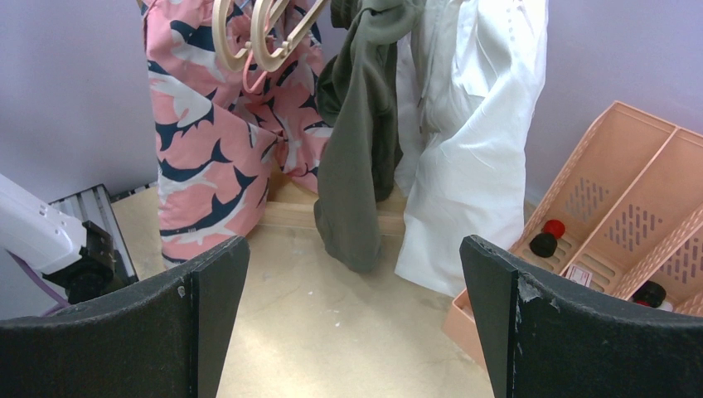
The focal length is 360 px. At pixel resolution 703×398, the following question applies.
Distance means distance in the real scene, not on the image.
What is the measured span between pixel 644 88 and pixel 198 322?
0.629m

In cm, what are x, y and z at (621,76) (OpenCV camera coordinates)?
(37.9, -18.5, 51.3)

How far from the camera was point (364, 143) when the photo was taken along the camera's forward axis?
40.1cm

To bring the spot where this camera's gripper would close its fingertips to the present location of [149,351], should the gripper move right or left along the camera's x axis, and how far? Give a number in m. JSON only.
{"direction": "left", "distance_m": 0.044}

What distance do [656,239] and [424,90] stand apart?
0.427 metres

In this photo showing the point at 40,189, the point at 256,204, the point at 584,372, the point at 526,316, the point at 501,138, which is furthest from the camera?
the point at 40,189

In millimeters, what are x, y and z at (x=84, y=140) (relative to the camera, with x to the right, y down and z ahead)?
(-526, -124, 684)

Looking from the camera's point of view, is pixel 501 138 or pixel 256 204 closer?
pixel 501 138

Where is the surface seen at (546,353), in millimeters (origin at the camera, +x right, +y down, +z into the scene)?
(44, 35, 83)

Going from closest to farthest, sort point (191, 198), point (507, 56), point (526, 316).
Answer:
point (526, 316), point (507, 56), point (191, 198)

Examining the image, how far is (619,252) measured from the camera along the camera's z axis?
2.001 feet

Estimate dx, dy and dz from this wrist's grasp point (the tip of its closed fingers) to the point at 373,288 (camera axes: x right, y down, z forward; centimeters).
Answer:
(2.7, 12.6, 45.8)

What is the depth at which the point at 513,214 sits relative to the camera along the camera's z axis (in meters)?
0.428

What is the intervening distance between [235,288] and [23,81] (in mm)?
709

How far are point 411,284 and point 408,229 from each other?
9.4 cm

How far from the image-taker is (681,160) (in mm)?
475

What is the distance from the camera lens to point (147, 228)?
688 mm

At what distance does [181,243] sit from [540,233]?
613 millimetres

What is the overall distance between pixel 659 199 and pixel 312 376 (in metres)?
0.565

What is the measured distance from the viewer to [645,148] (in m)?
0.498

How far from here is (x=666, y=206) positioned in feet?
1.699

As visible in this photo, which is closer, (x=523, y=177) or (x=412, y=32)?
(x=523, y=177)

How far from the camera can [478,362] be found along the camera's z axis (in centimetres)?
51.9

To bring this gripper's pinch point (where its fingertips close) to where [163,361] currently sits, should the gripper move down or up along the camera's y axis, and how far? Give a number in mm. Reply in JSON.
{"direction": "down", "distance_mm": 22}

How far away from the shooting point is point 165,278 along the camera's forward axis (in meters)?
0.098

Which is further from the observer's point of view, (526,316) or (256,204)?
(256,204)

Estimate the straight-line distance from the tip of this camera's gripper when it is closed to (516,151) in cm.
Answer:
28.1
